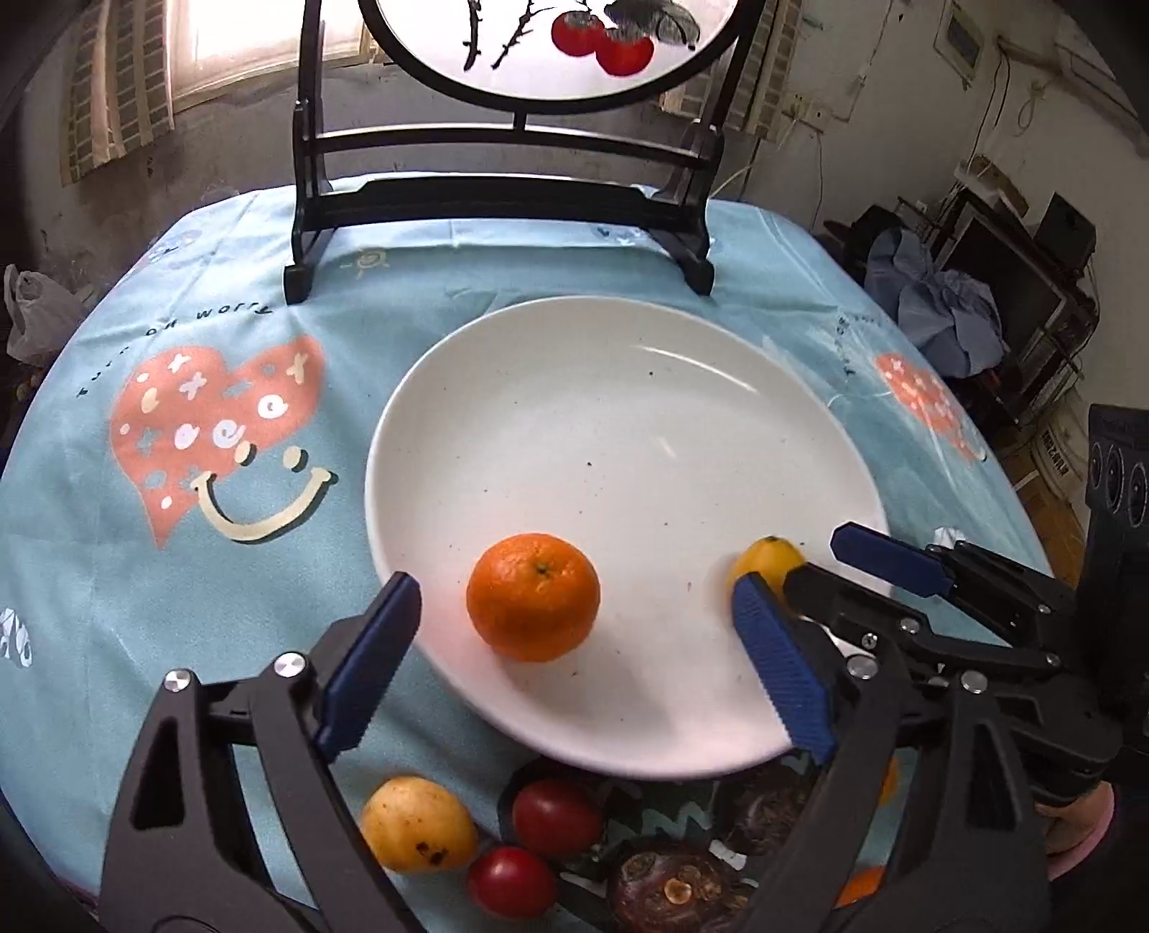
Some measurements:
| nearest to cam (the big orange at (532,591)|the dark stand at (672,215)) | The big orange |
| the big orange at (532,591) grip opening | 4.3 cm |
